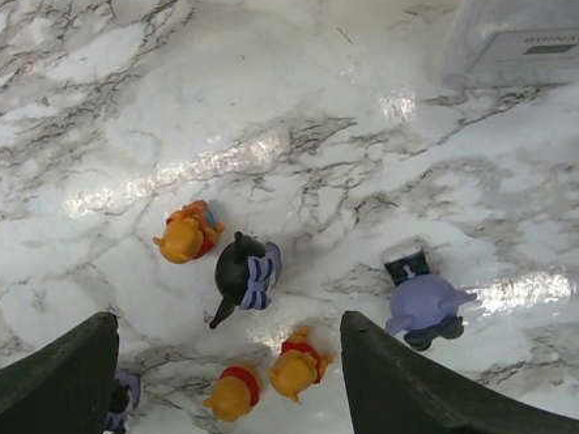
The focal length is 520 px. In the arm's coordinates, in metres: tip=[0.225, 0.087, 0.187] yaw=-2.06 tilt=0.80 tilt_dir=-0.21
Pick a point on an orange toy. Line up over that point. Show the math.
Orange toy: pixel (194, 230)
Spot straight below the gripper: (317, 256)
Error right in the image ≈ -0.064 m
Error up in the image ≈ 0.019 m
Image right, in the arm's axes = (cos(yaw), sin(yaw)) = (cos(-2.06), sin(-2.06)) = (-0.470, -0.883)
Image up, in the arm's axes = (-sin(yaw), cos(yaw)) = (0.883, -0.470)
Move = error right × image right + error up × image up = -0.064 × (-0.470, -0.883) + 0.019 × (0.883, -0.470) = (0.047, 0.048) m
Target = tip + move = (0.225, 0.087) + (0.047, 0.048) = (0.272, 0.135) m
Distance to move = √(0.047² + 0.048²) = 0.067 m
Lined up before the move (within 0.02 m)? 0.067 ≥ 0.02, so no
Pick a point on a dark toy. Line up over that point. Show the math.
Dark toy: pixel (248, 267)
Spot straight below the gripper: (317, 256)
Error right in the image ≈ -0.029 m
Error up in the image ≈ 0.001 m
Image right, in the arm's axes = (cos(yaw), sin(yaw)) = (cos(-2.06), sin(-2.06)) = (-0.470, -0.883)
Image up, in the arm's axes = (-sin(yaw), cos(yaw)) = (0.883, -0.470)
Move = error right × image right + error up × image up = -0.029 × (-0.470, -0.883) + 0.001 × (0.883, -0.470) = (0.015, 0.025) m
Target = tip + move = (0.225, 0.087) + (0.015, 0.025) = (0.240, 0.112) m
Distance to move = √(0.015² + 0.025²) = 0.029 m
Lined up before the move (within 0.02 m)? 0.029 ≥ 0.02, so no
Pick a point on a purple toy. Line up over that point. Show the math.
Purple toy: pixel (127, 383)
Spot straight below the gripper: (317, 256)
Error right in the image ≈ -0.128 m
Error up in the image ≈ -0.087 m
Image right, in the arm's axes = (cos(yaw), sin(yaw)) = (cos(-2.06), sin(-2.06)) = (-0.470, -0.883)
Image up, in the arm's axes = (-sin(yaw), cos(yaw)) = (0.883, -0.470)
Move = error right × image right + error up × image up = -0.128 × (-0.470, -0.883) + (-0.087) × (0.883, -0.470) = (-0.017, 0.154) m
Target = tip + move = (0.225, 0.087) + (-0.017, 0.154) = (0.208, 0.241) m
Distance to move = √((-0.017)² + 0.154²) = 0.155 m
Lined up before the move (within 0.02 m)? 0.155 ≥ 0.02, so no
